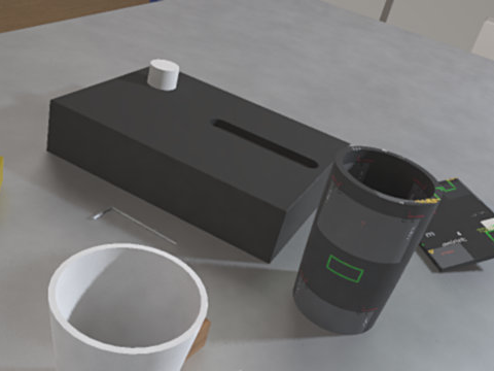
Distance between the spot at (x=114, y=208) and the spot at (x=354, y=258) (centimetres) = 19.3 centimetres
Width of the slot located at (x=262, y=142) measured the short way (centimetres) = 1.8 centimetres
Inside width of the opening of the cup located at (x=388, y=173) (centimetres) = 6.0 centimetres
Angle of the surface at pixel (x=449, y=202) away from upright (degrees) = 71 deg
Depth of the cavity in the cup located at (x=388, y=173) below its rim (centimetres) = 10.5 centimetres
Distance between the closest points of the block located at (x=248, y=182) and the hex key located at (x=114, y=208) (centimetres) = 2.6 centimetres
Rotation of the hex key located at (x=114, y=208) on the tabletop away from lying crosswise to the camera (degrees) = 29 deg
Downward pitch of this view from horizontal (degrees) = 30 deg
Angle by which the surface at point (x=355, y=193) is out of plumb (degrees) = 0 deg
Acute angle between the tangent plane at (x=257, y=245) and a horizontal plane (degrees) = 90 deg
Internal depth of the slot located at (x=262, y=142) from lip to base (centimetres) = 0.8 centimetres
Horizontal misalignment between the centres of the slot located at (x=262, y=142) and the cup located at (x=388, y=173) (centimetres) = 14.7 centimetres
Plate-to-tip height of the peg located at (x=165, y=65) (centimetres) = 1.9 centimetres
